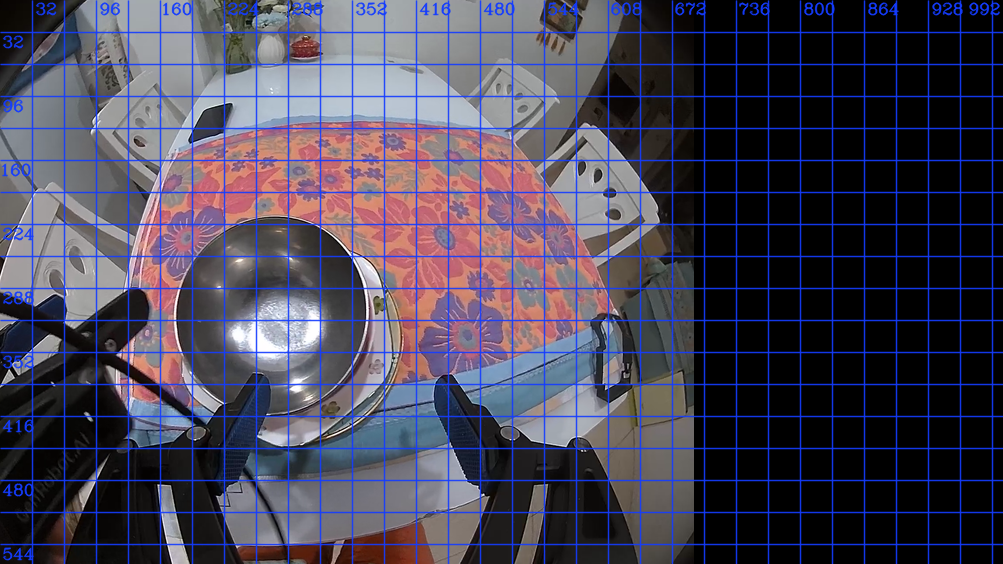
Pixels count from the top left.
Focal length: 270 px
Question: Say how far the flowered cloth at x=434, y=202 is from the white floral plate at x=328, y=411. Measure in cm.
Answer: 31.4 centimetres

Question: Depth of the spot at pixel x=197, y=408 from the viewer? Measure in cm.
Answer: 21.9 centimetres

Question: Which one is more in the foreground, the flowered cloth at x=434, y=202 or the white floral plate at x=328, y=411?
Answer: the white floral plate

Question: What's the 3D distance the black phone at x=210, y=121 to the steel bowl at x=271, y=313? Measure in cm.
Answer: 54.9 centimetres

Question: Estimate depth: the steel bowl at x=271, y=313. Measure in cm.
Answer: 17.3 centimetres

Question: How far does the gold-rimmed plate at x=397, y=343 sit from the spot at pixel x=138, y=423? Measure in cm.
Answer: 29.4 centimetres

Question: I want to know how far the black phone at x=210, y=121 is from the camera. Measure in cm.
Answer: 47.2 centimetres

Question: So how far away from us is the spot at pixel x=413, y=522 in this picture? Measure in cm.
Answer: 18.8 centimetres

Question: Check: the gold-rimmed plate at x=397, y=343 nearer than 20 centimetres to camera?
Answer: no

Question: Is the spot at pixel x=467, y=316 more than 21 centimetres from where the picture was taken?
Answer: yes

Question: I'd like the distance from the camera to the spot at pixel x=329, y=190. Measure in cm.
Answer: 36.5 centimetres

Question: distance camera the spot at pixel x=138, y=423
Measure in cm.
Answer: 20.0 centimetres

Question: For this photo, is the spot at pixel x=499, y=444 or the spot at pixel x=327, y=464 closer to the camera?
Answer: the spot at pixel x=499, y=444

